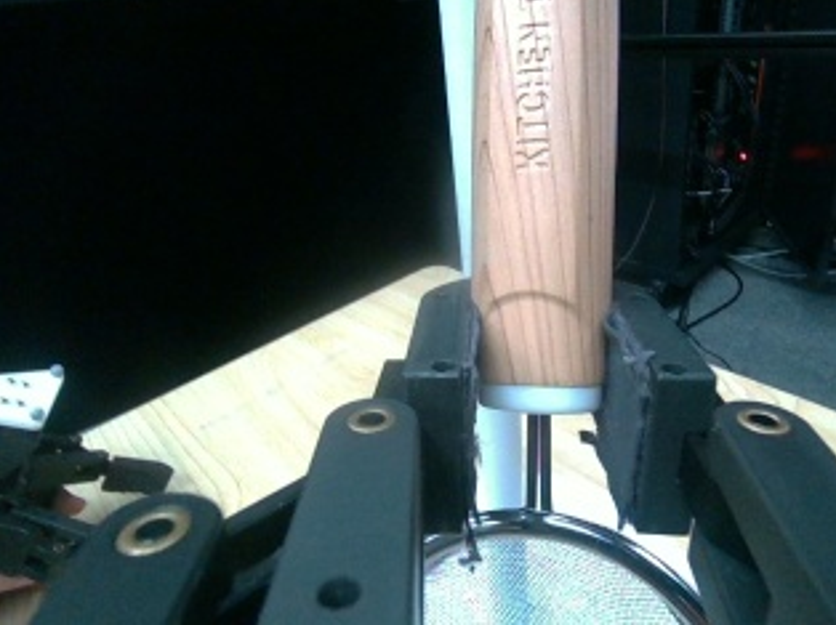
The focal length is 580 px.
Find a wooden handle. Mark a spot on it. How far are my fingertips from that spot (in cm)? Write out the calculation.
Where the fingertips would meet: at (520, 349), depth ~ 11.2 cm
Wooden handle: at (544, 128), depth ~ 9.3 cm
Forward = object depth - fingertip depth = 9.3 - 11.2 = -1.9 cm
Right of the fingertips ~ 0.2 cm
Down from the fingertips ~ -3.7 cm
Straight-line distance = sqrt(forward**2 + right**2 + down**2) = sqrt((-1.9)**2 + 0.2**2 + (-3.7)**2) = 4.2 cm
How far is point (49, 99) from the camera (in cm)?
98.2
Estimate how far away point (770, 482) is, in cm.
6.1
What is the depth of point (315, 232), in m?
1.398
